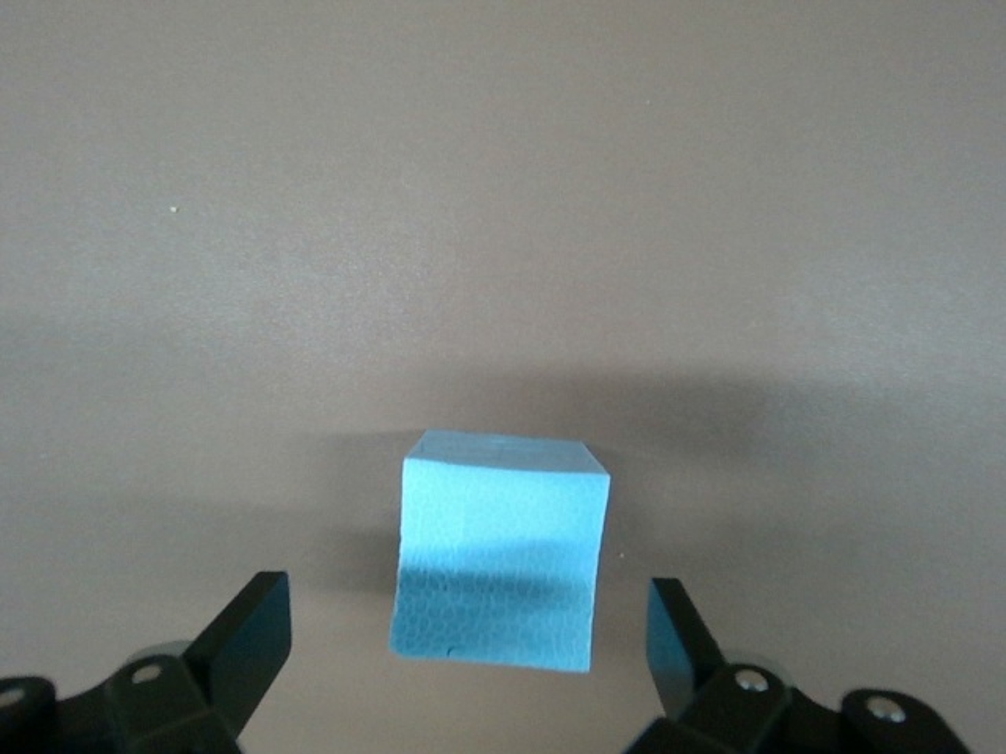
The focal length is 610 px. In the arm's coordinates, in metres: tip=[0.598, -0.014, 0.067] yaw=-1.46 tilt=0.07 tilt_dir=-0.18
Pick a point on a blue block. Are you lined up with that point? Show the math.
Blue block: pixel (500, 550)
Where the gripper would land: (469, 613)
Gap right in the image ≈ 0.008 m
Gap up in the image ≈ 0.018 m
Image right, in the arm's axes = (cos(yaw), sin(yaw)) = (cos(-1.46), sin(-1.46)) = (0.111, -0.994)
Image up, in the arm's axes = (-sin(yaw), cos(yaw)) = (0.994, 0.111)
Move = gap right · image right + gap up · image up = 0.008 · (0.111, -0.994) + 0.018 · (0.994, 0.111) = (0.019, -0.006) m
Target = tip + move = (0.598, -0.014) + (0.019, -0.006) = (0.617, -0.020) m
Distance to move = √(0.019² + (-0.006)²) = 0.01992 m
Lined up (within 0.02 m)? 0.01992 < 0.02, so yes
